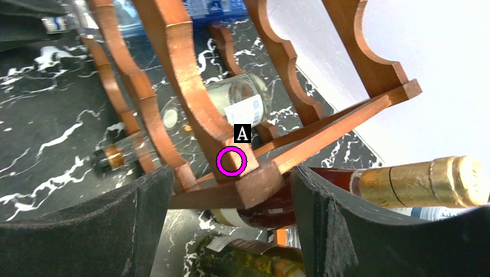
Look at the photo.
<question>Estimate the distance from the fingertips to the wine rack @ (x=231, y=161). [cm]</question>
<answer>1.9 cm in a straight line.</answer>
